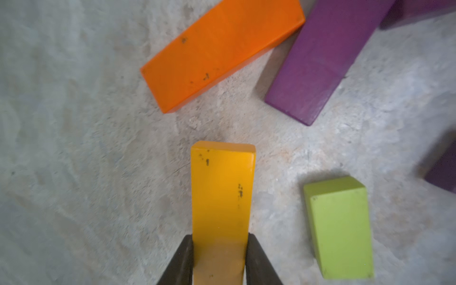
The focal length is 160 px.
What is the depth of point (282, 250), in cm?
12.2
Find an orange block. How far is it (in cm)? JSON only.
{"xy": [241, 28], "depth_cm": 8.0}
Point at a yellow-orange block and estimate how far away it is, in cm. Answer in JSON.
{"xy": [222, 161], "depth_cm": 6.8}
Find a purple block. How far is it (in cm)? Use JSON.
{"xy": [341, 24], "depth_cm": 7.1}
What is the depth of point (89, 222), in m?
0.156
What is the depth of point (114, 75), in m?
0.111
